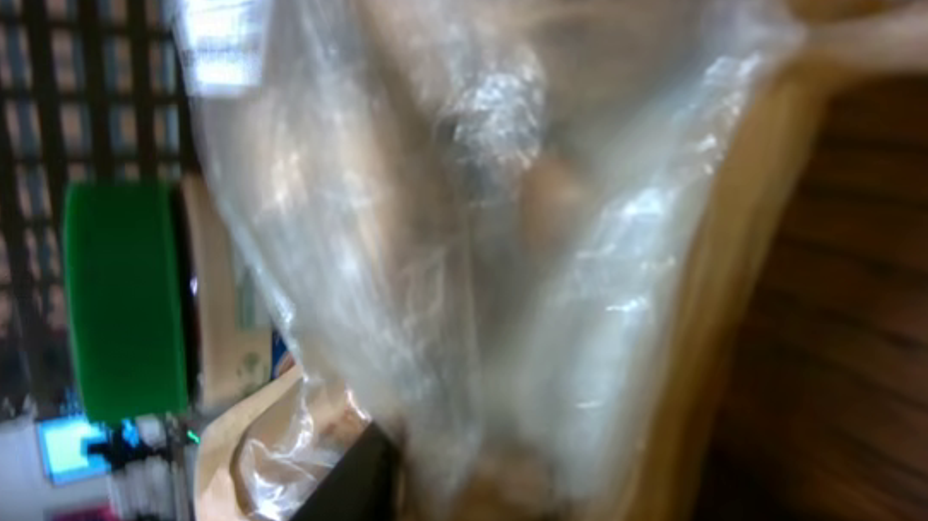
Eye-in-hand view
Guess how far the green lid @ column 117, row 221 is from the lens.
13.3 cm
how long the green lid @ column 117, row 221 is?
5.8 cm
